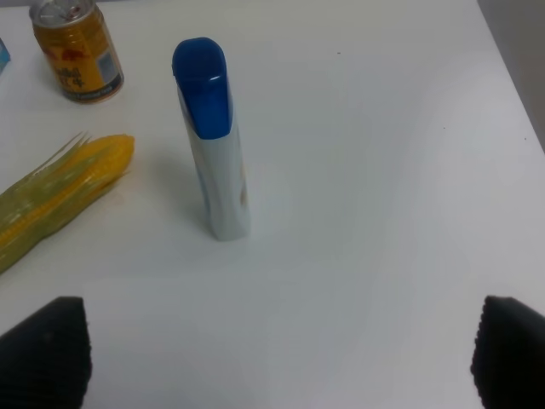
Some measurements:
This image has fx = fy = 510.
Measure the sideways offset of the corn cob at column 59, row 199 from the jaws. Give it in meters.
0.176 m left
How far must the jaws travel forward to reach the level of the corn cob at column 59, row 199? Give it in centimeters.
29.3 cm
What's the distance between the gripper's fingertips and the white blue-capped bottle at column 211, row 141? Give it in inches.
8.8 in
